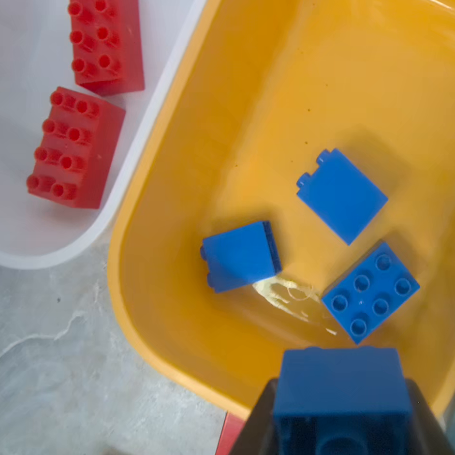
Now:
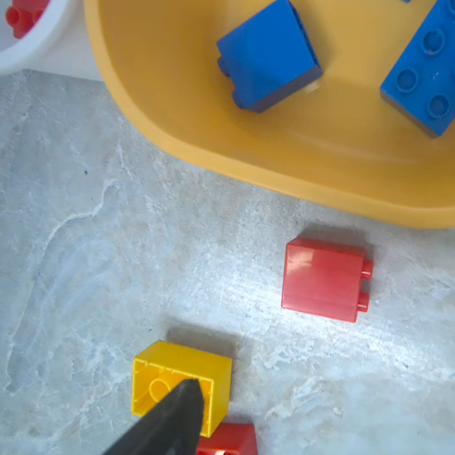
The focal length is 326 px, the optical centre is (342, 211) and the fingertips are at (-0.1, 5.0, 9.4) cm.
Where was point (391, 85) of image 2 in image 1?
[329, 302]
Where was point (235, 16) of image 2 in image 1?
[220, 211]
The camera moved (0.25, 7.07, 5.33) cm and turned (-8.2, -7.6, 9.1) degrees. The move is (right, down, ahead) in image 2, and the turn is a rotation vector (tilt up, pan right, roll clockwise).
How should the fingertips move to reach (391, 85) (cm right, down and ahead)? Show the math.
In image 1: (329, 302)
Lens distortion: small, but non-square pixels can throw off triangulation
Depth by eye ≈ 13.4 cm
Right of the camera ≈ 2.0 cm
Down from the camera ≈ -4.9 cm
Offset = (right, down, depth) - fingertips = (2.0, -4.9, 13.4) - (-0.1, 5.0, 9.4) = (2.1, -9.9, 4.0) cm
If I closed now, would that point be between the fingertips? no
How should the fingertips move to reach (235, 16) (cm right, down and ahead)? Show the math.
In image 1: (220, 211)
Lens distortion: small
With the camera's turn undone = (220, 211) rotated by (8.2, 7.6, -9.1) degrees = (264, 180)
Disparity in y = 180 - 16 = 164 px
Pixels from centre = 180 - 211 = -31 px
Depth = (focal length · move down - pixels from centre · move ahead) / disparity = (326 · 7.07 - (-31) · 5.33) / 164 = (2304.82 - (-165.23)) / 164 = 2470.05 / 164 = 15.1 cm
Right of the camera ≈ -4.9 cm
Down from the camera ≈ -8.5 cm
Offset = (right, down, depth) - fingertips = (-4.9, -8.5, 15.1) - (-0.1, 5.0, 9.4) = (-4.8, -13.5, 5.7) cm
If I closed now, would that point be between the fingertips? no
